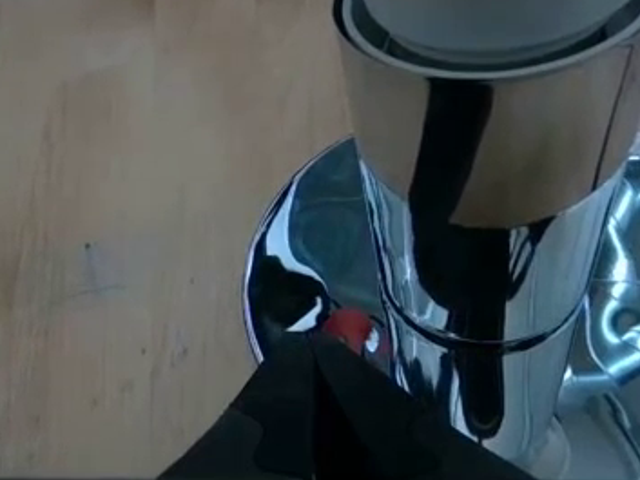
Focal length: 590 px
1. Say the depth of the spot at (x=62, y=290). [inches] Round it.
Approximately 6 in
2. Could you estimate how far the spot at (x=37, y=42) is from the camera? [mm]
Approximately 254 mm
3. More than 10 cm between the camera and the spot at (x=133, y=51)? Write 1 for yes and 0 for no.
1
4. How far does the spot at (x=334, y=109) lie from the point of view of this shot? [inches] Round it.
Approximately 8 in
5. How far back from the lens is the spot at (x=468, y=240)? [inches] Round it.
Approximately 3 in
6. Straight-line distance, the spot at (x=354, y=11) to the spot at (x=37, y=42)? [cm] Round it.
Approximately 24 cm
